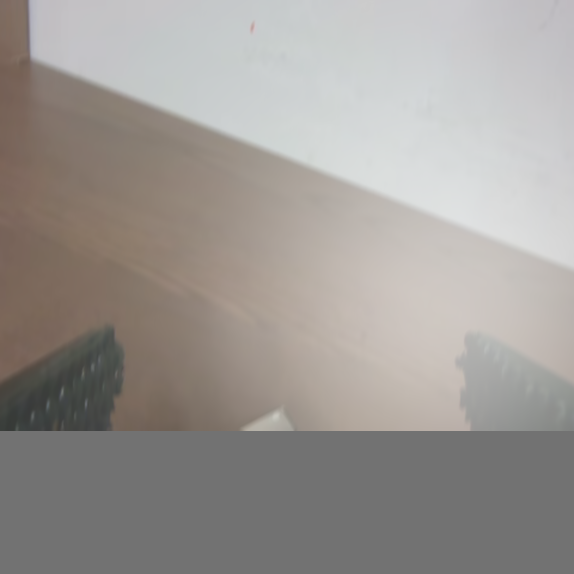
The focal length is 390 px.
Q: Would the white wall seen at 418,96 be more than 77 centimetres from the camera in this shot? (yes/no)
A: no
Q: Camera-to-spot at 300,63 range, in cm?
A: around 54.5 centimetres
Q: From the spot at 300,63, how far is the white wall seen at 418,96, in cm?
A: around 17.0 centimetres
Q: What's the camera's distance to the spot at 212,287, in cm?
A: around 34.1 centimetres
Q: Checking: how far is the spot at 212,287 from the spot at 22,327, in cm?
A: around 13.7 centimetres
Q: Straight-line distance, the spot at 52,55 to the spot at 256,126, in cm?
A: around 34.0 centimetres
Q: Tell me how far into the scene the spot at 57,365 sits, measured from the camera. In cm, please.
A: around 7.6 centimetres
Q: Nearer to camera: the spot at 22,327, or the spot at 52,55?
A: the spot at 22,327
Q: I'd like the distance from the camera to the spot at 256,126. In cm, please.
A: around 59.9 centimetres
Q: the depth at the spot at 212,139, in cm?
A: around 59.4 centimetres
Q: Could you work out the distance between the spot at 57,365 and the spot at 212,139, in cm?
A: around 54.2 centimetres
